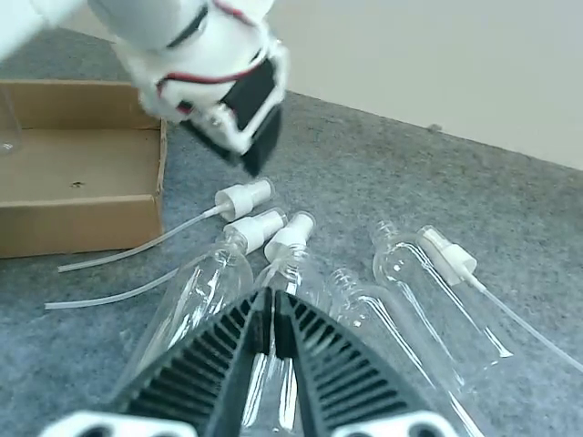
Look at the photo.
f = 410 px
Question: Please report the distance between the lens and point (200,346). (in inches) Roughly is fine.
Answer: The camera sees point (200,346) at a depth of 4 in.

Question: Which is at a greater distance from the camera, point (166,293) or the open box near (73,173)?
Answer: Of the pair point (166,293) and the open box near (73,173), the one farther out is the open box near (73,173).

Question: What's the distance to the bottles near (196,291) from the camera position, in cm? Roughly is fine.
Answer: The distance between the lens and the bottles near (196,291) is 24 cm.

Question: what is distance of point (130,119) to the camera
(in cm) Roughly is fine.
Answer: Point (130,119) is at a depth of 35 cm.

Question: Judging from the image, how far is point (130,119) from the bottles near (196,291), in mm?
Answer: A string stretched from point (130,119) to the bottles near (196,291) would measure 184 mm.

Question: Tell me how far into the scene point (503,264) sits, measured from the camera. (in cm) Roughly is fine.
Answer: Looking through the camera, point (503,264) is about 30 cm away.

